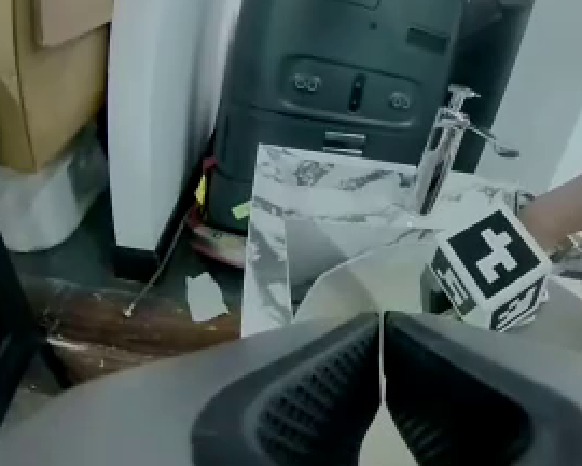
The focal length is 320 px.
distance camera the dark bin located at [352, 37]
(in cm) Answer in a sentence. It's 61.6cm away.
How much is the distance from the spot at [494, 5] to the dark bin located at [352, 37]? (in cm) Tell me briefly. About 58.8cm, straight-line.
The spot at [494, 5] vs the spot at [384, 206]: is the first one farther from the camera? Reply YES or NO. YES.
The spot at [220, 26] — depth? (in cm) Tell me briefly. About 102.5cm.
